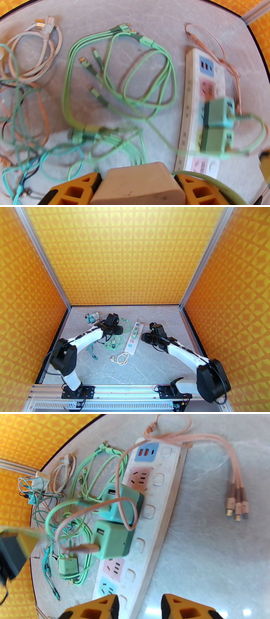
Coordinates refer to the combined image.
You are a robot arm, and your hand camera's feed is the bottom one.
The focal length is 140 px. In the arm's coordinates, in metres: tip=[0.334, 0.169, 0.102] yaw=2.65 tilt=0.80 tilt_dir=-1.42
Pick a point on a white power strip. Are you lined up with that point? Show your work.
White power strip: pixel (159, 525)
Going straight down, the gripper lands at: (180, 570)
Offset right in the picture ≈ -0.018 m
Offset up in the picture ≈ 0.057 m
Picture right, in the arm's axes = (cos(yaw), sin(yaw)) = (cos(2.65), sin(2.65)) = (-0.882, 0.472)
Picture up, in the arm's axes = (-sin(yaw), cos(yaw)) = (-0.472, -0.882)
Move = offset right × picture right + offset up × picture up = -0.018 × (-0.882, 0.472) + 0.057 × (-0.472, -0.882) = (-0.011, -0.059) m
New position = tip + move = (0.334, 0.169) + (-0.011, -0.059) = (0.323, 0.110) m
Distance to move = √((-0.011)² + (-0.059)²) = 0.060 m
Lined up (within 0.02 m)? 0.060 ≥ 0.02, so no
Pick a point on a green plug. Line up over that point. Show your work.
Green plug: pixel (114, 540)
Going straight down, the gripper lands at: (180, 570)
Offset right in the picture ≈ -0.054 m
Offset up in the picture ≈ 0.040 m
Picture right, in the arm's axes = (cos(yaw), sin(yaw)) = (cos(2.65), sin(2.65)) = (-0.882, 0.472)
Picture up, in the arm's axes = (-sin(yaw), cos(yaw)) = (-0.472, -0.882)
Move = offset right × picture right + offset up × picture up = -0.054 × (-0.882, 0.472) + 0.040 × (-0.472, -0.882) = (0.029, -0.061) m
New position = tip + move = (0.334, 0.169) + (0.029, -0.061) = (0.363, 0.108) m
Distance to move = √(0.029² + (-0.061)²) = 0.068 m
Already lined up (within 0.02 m)? 0.068 ≥ 0.02, so no
